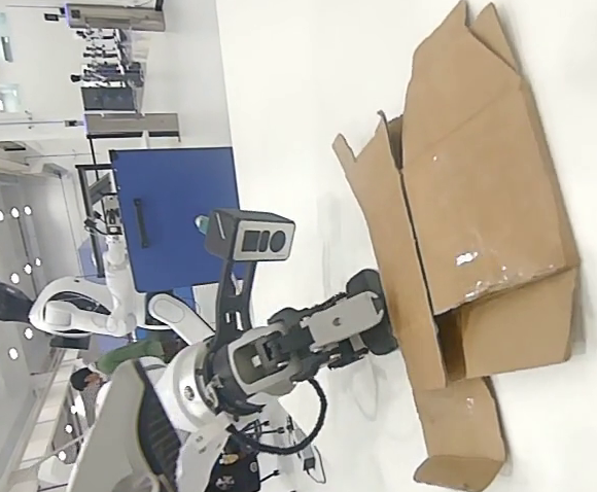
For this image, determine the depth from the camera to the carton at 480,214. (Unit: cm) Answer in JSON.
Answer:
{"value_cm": 22.4}
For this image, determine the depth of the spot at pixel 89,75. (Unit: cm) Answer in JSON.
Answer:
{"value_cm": 608.4}
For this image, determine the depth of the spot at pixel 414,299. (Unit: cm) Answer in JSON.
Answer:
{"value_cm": 28.0}
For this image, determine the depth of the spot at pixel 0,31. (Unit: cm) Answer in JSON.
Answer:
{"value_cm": 586.2}
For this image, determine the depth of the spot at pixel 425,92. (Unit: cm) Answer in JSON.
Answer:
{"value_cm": 26.0}
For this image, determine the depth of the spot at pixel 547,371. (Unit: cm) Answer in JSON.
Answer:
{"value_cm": 20.3}
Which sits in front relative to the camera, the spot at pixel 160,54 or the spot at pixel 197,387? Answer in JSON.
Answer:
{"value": "spot at pixel 197,387"}
